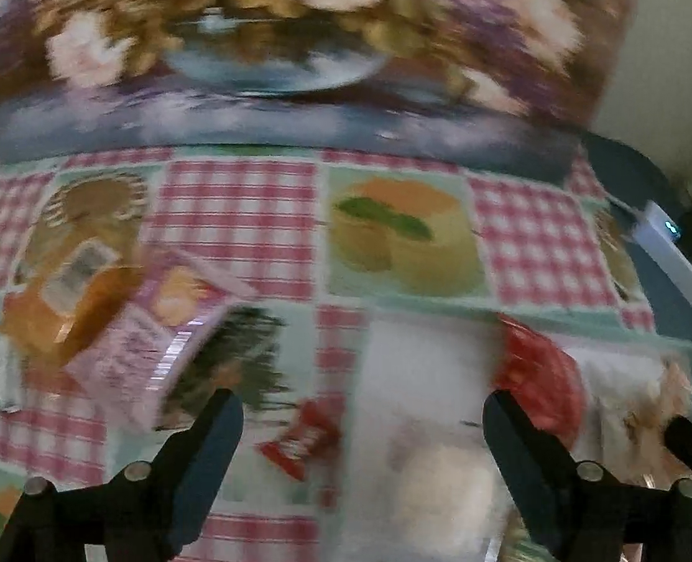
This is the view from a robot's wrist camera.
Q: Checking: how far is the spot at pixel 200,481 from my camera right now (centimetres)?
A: 7.4 centimetres
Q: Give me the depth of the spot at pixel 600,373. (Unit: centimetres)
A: 22.3 centimetres
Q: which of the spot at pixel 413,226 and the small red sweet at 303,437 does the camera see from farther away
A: The spot at pixel 413,226
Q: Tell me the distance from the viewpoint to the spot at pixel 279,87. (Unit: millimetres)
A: 260 millimetres
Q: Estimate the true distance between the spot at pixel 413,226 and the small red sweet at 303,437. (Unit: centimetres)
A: 16.5 centimetres
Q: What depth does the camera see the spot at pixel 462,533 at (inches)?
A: 5.4 inches
